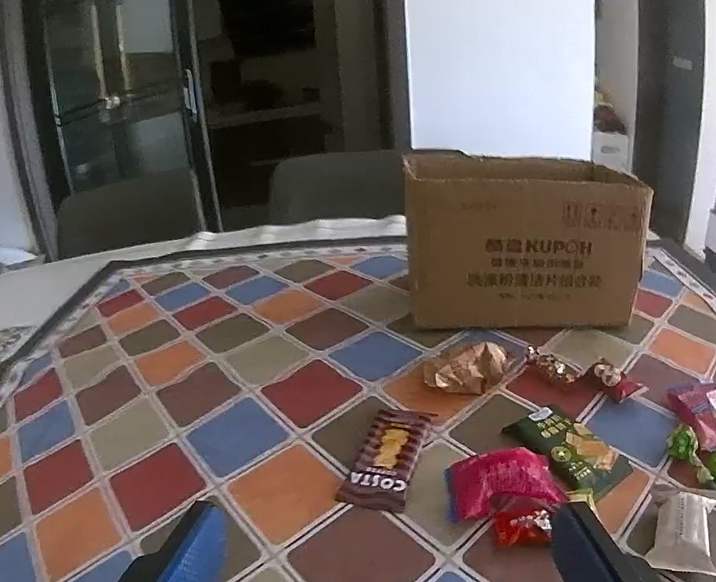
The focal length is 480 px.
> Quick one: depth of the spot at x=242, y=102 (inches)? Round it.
132
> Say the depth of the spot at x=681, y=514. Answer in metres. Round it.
0.21
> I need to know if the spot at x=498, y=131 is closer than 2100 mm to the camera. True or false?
True.
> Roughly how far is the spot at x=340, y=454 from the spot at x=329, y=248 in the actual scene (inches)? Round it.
17
